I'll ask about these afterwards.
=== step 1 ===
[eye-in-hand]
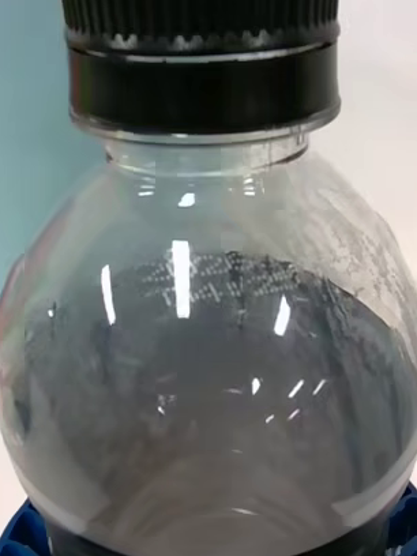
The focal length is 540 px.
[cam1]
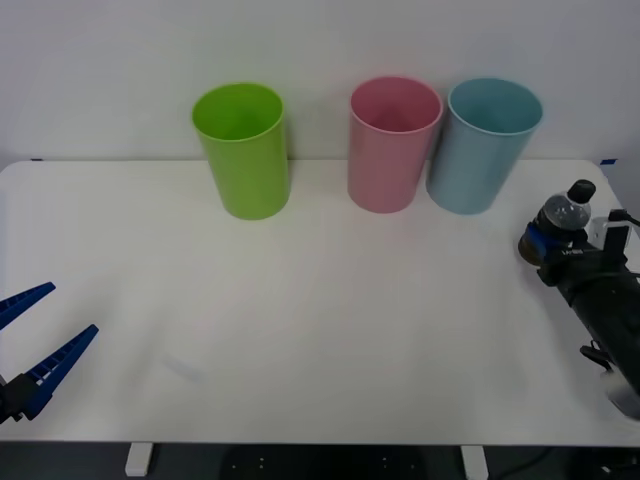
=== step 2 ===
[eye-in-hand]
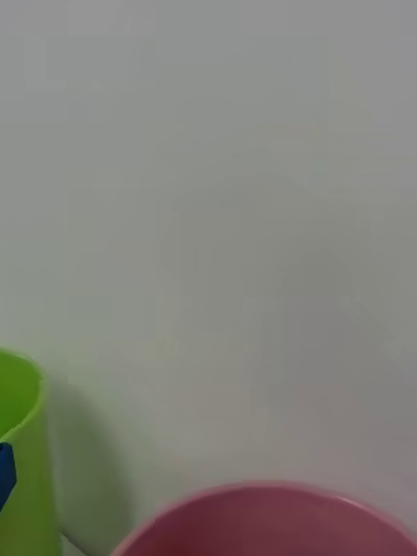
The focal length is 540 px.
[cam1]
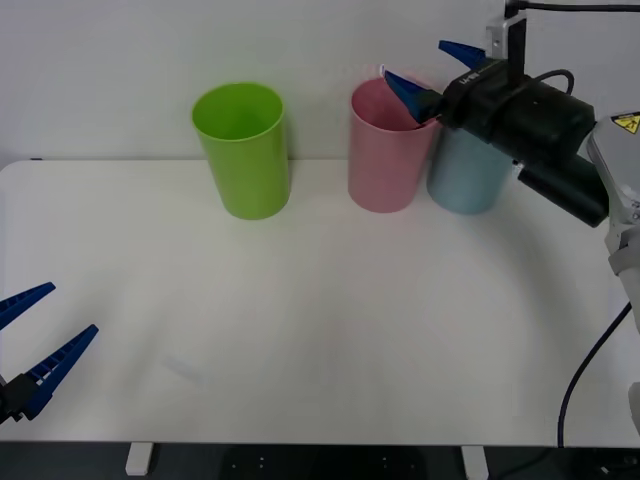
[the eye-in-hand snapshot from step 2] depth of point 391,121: 233 mm
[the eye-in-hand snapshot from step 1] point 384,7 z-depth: 306 mm
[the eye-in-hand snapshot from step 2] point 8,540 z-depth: 350 mm
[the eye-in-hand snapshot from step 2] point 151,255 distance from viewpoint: 346 mm
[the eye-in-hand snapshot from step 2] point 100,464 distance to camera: 457 mm
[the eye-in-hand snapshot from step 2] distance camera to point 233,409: 339 mm
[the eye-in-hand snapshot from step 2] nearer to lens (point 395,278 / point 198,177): point 395,278
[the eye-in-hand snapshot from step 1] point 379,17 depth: 309 mm
